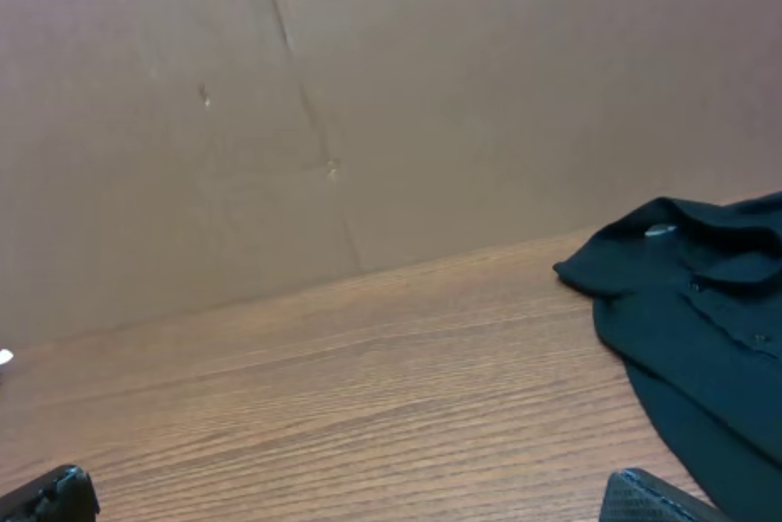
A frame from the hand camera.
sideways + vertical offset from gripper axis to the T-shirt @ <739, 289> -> right: 27.3 cm, then down: 8.2 cm
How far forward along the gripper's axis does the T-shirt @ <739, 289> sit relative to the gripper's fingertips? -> 27.7 cm
